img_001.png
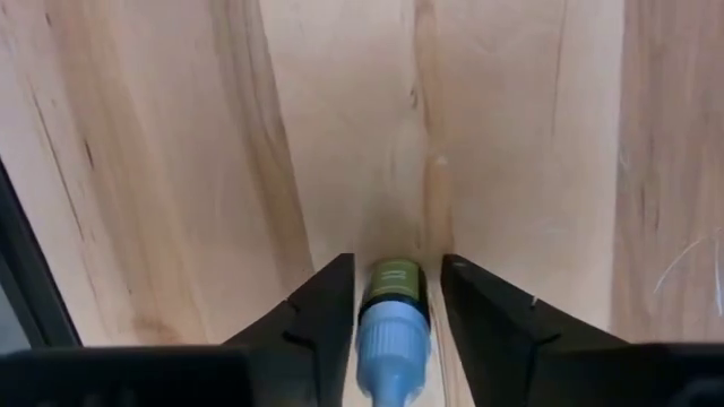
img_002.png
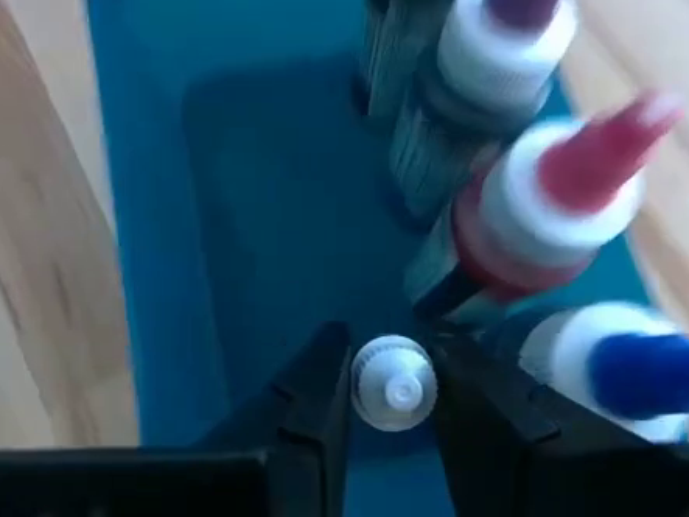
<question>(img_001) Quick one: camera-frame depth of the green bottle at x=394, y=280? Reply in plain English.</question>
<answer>Its depth is about 9.7 cm.</answer>
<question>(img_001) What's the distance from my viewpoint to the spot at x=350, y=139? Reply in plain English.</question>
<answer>The spot at x=350, y=139 sits about 10.3 cm away.</answer>
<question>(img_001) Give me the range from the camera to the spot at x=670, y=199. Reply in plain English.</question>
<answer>About 9.9 cm from the camera.</answer>
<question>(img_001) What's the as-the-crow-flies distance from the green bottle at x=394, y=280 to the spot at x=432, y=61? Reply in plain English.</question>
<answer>Around 5.8 cm, point to point.</answer>
